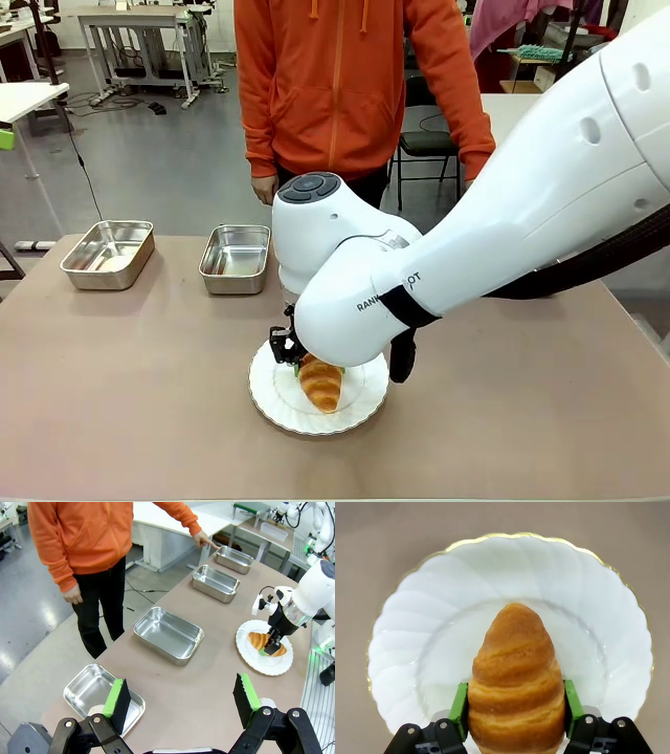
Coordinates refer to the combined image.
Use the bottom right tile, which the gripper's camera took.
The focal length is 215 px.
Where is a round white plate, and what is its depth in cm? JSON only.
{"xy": [435, 618], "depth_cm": 13.0}
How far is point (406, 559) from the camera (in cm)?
13.0
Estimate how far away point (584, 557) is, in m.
0.116
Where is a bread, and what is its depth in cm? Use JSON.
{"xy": [517, 689], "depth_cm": 11.6}
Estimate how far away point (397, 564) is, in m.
0.130
